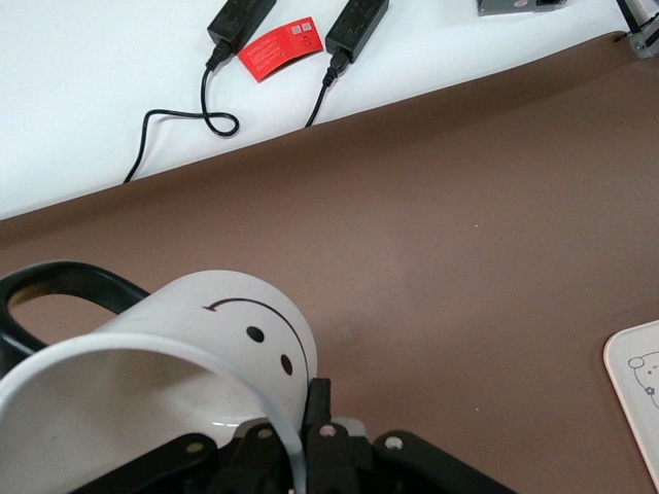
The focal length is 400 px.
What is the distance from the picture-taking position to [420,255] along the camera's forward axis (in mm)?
501

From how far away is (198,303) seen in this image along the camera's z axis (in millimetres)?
123

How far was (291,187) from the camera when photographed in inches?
20.80

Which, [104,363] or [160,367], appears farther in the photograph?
[160,367]

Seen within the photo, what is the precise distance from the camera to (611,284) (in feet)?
1.58

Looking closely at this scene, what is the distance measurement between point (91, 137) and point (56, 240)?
15.3 cm

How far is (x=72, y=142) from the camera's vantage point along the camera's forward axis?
56.2 cm

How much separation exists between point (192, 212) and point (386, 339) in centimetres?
30.1

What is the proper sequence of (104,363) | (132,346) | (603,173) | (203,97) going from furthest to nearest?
(203,97) > (603,173) > (104,363) > (132,346)

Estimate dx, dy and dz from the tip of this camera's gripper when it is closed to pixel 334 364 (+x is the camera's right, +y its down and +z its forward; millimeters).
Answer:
(12, 74, 317)

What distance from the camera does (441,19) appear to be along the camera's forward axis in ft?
1.87

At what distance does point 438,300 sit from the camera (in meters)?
0.49

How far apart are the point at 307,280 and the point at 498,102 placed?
35.1 centimetres

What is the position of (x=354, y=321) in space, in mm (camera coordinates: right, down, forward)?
(27, 86, 490)

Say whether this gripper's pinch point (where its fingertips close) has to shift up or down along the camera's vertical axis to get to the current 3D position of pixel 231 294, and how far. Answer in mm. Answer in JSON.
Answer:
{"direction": "up", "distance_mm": 47}

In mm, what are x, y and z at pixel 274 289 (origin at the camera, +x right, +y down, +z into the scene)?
(-25, 16, 171)

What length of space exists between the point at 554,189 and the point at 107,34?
2.209 ft

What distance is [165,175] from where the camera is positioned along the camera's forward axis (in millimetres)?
542

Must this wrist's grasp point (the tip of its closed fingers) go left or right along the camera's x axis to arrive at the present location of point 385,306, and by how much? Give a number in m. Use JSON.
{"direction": "right", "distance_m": 0.075}

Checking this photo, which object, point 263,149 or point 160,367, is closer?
point 160,367

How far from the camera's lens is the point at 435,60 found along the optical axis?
559 millimetres

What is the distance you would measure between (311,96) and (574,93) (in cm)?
35.5

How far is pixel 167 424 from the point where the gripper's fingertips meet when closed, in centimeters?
6.1

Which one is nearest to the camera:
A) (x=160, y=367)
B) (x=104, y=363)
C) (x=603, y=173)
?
(x=104, y=363)

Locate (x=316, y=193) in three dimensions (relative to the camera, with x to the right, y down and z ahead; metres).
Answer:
(-0.021, -0.076, 0.525)

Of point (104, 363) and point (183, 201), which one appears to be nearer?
point (104, 363)

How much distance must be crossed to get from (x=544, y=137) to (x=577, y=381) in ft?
1.01
